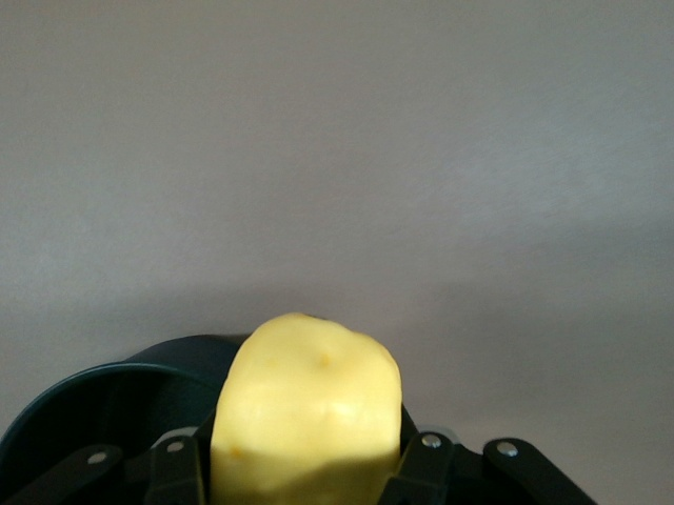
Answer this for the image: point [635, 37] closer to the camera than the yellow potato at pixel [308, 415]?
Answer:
No.
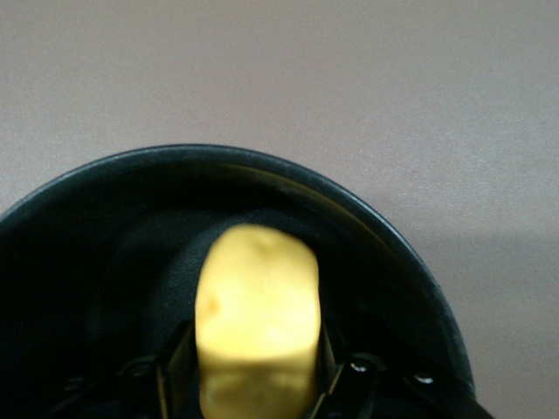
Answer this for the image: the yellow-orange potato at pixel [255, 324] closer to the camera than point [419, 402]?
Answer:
No.
